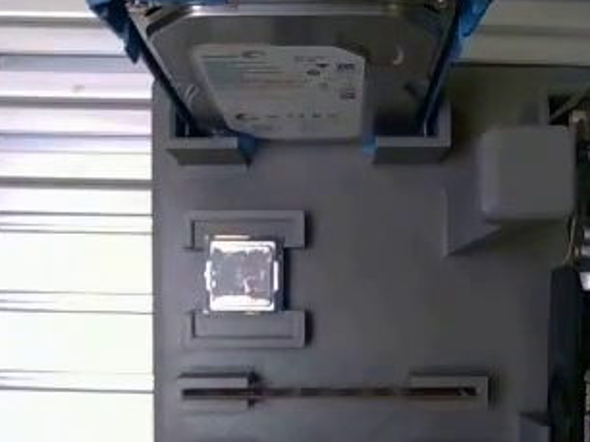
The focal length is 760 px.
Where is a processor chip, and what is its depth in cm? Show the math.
Location: (243, 265)
Edges: (205, 274), (280, 274)
Size in pixels = 280 − 205 = 75 px
Actual size ≈ 3.5 cm
Depth = focal length × actual size ÷ size in pixels = 760 × 3.5 ÷ 75 = 35.5 cm
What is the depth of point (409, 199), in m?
0.37
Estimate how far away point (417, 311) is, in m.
0.37
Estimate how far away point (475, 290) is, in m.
0.37
